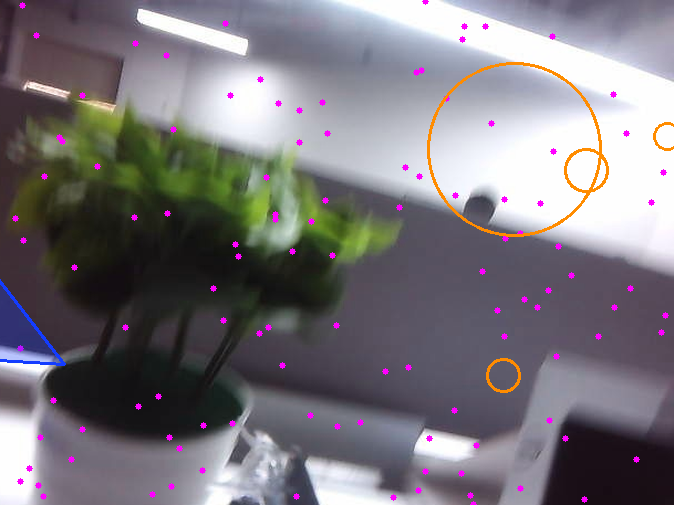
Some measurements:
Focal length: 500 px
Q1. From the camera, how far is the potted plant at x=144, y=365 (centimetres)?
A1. 43.0

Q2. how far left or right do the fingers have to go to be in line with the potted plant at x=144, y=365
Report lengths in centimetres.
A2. left by 15.1

